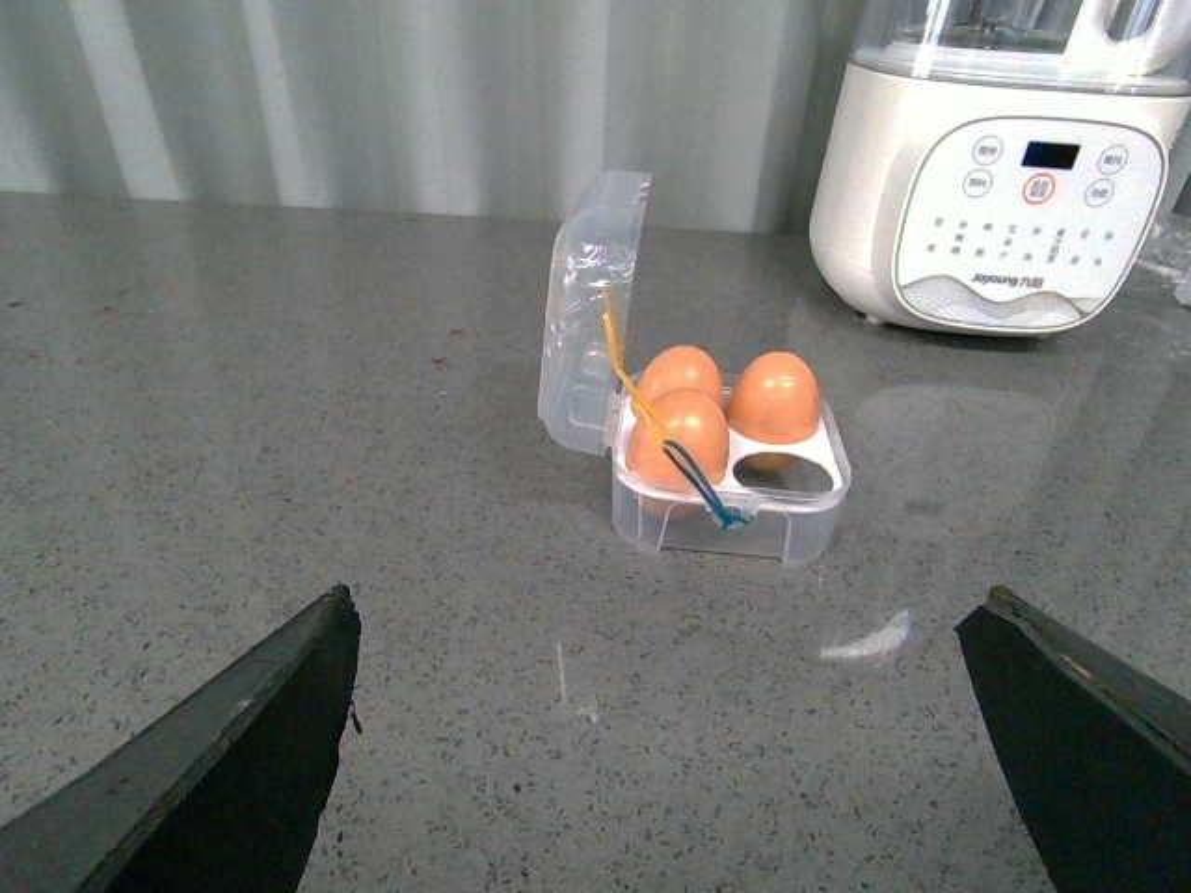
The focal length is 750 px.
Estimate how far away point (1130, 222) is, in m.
0.456
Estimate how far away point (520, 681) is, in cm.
25.3
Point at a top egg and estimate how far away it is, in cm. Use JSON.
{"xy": [775, 395], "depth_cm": 33.0}
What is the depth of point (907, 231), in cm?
47.5
